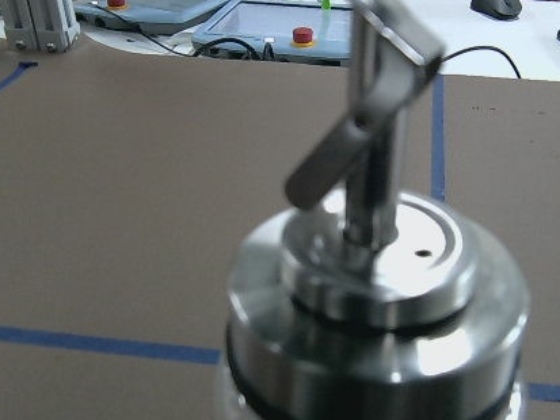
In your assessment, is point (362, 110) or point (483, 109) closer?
point (362, 110)

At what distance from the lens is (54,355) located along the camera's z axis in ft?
1.044

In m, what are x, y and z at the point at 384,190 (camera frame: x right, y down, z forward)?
(0.021, -0.004, 0.123)

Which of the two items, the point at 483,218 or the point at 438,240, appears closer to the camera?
the point at 438,240

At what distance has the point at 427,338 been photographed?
0.118m

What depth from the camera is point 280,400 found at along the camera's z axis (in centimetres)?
12.5

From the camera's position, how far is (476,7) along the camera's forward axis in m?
1.140

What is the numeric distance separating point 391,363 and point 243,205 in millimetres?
318

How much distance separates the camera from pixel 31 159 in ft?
1.595

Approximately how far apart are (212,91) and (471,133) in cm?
23.9

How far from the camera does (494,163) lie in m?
0.470

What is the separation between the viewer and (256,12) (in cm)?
104.3

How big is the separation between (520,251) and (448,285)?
0.927ft

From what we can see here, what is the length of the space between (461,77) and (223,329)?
40.2cm

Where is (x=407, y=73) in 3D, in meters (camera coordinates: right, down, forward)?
(0.023, -0.024, 0.111)

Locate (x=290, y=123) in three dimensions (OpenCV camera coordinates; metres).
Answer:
(0.009, -0.073, 0.531)

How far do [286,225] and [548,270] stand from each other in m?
0.276

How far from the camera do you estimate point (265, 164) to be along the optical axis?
47.4 centimetres

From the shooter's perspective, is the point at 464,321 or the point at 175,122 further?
the point at 175,122

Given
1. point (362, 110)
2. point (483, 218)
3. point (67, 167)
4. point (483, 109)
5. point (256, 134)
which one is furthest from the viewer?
point (483, 109)

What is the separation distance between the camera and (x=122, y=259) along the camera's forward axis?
0.382 metres

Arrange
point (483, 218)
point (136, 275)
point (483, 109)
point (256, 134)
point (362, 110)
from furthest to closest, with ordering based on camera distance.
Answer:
point (483, 109), point (256, 134), point (483, 218), point (136, 275), point (362, 110)
